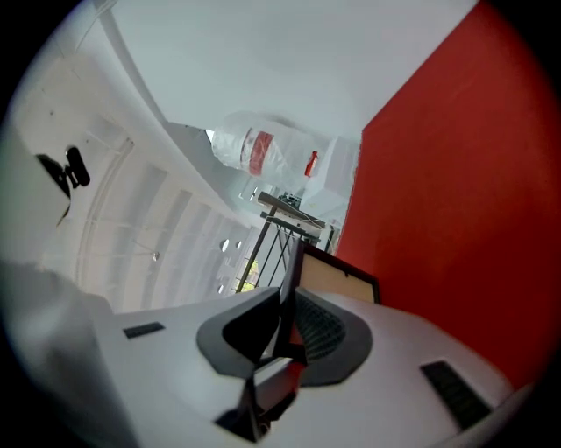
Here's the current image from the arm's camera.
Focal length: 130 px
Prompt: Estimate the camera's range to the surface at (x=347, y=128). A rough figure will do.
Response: From the viewpoint of this photo, the surface at (x=347, y=128) is 0.46 m away.

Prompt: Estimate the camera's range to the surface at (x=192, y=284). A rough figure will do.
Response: From the viewpoint of this photo, the surface at (x=192, y=284) is 4.63 m away.

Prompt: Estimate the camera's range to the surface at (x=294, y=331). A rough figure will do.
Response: From the viewpoint of this photo, the surface at (x=294, y=331) is 0.10 m away.

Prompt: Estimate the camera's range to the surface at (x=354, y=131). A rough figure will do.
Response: From the viewpoint of this photo, the surface at (x=354, y=131) is 0.46 m away.

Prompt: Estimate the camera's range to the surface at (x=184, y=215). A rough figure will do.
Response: From the viewpoint of this photo, the surface at (x=184, y=215) is 3.72 m away.

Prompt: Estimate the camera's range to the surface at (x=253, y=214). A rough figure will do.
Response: From the viewpoint of this photo, the surface at (x=253, y=214) is 4.26 m away.

